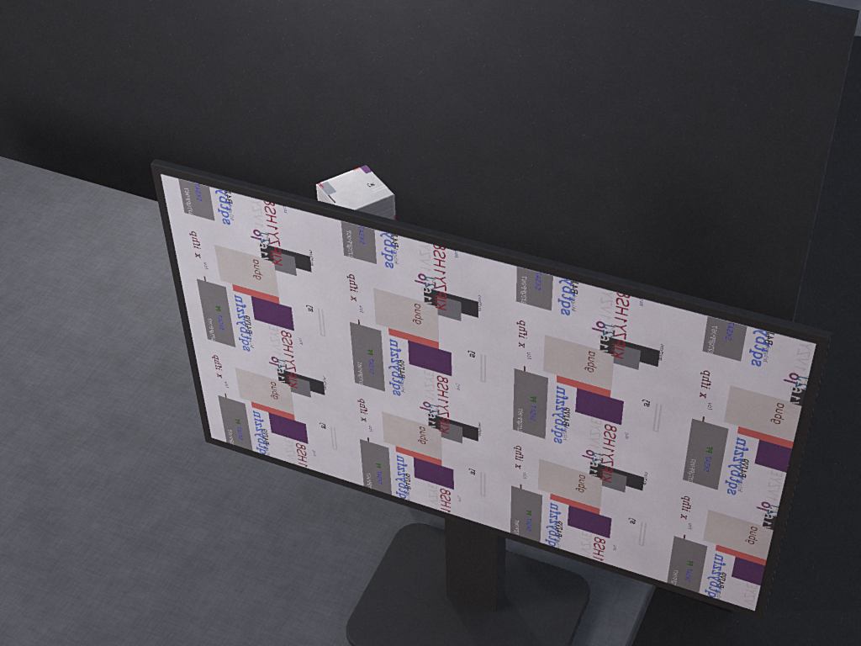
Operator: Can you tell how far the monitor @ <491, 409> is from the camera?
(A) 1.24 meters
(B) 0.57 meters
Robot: A
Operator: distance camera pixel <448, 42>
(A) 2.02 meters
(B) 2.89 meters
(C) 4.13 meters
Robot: A
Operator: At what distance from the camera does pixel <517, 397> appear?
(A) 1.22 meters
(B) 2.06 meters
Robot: A
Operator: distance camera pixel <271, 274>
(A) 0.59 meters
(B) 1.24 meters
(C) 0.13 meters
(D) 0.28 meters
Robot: B
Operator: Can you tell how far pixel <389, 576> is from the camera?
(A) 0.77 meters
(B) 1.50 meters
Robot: B
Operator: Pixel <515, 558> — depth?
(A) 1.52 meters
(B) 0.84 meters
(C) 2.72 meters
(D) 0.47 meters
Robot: A
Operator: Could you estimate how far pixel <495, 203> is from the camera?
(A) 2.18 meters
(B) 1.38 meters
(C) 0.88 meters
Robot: A
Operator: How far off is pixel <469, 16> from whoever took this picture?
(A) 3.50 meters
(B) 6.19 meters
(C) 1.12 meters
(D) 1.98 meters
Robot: D
